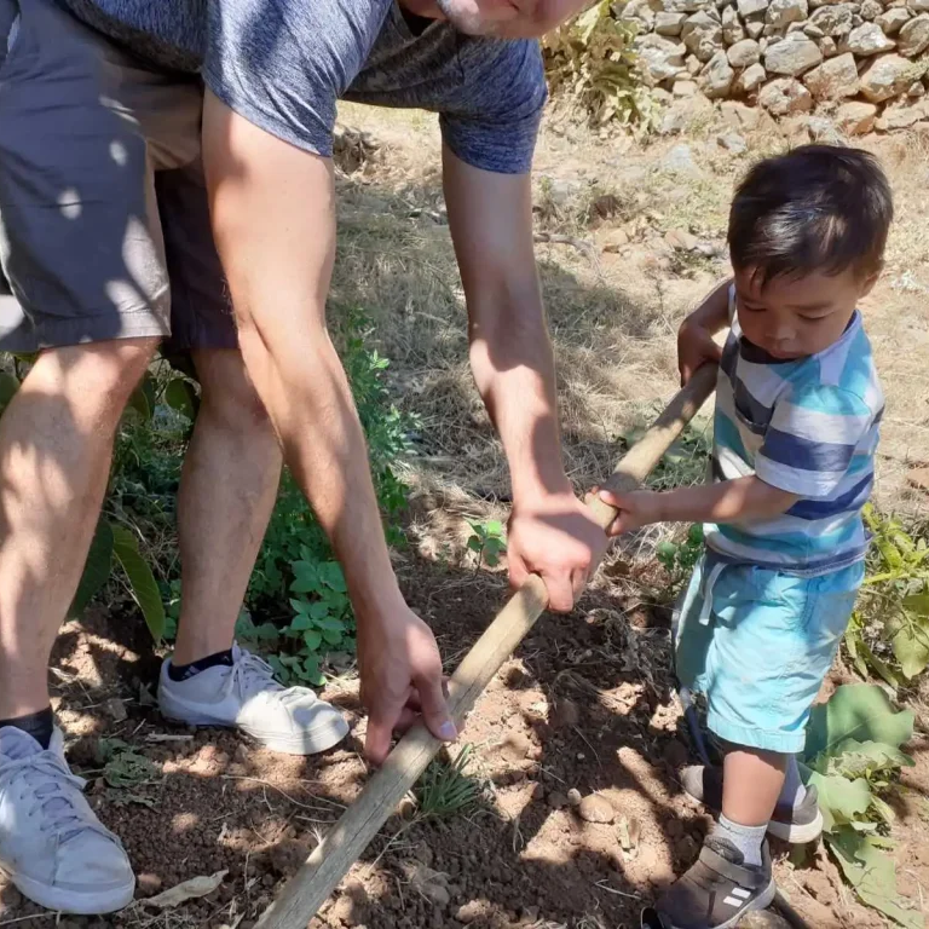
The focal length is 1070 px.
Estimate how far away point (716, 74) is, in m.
7.074
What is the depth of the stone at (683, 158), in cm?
643.8
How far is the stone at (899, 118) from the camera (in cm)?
682.4
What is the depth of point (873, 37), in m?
6.793
